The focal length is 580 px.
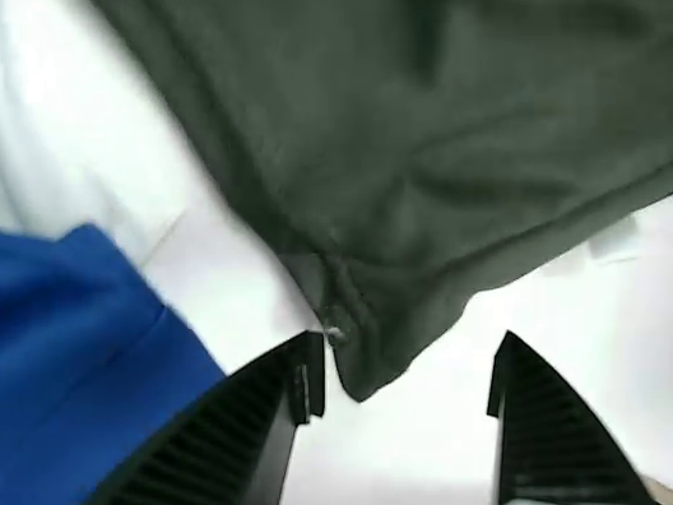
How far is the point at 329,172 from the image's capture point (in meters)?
0.164

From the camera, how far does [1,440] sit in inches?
5.49

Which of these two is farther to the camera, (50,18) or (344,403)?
(344,403)

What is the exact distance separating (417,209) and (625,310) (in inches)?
2.99

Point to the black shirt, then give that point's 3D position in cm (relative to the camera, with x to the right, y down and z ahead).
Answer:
(453, 153), at (3.3, -2.8, 16.6)

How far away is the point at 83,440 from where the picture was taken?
149mm

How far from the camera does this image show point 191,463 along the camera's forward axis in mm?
89

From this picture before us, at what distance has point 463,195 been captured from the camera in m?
0.167

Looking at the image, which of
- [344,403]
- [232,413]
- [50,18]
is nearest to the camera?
[232,413]

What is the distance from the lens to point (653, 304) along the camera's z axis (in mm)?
182

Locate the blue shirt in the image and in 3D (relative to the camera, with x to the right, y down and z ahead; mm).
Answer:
(46, 358), at (-70, 26, 141)

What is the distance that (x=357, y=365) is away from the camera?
0.184m

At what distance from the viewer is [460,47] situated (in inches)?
6.11

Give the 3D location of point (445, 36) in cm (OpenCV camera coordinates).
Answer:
(2.9, -5.7, 15.4)

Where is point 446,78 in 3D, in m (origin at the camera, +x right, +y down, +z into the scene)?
(0.030, -0.047, 0.159)

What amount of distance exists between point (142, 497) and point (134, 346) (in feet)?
0.245

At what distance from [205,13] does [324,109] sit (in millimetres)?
38

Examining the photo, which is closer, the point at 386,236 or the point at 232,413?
the point at 232,413
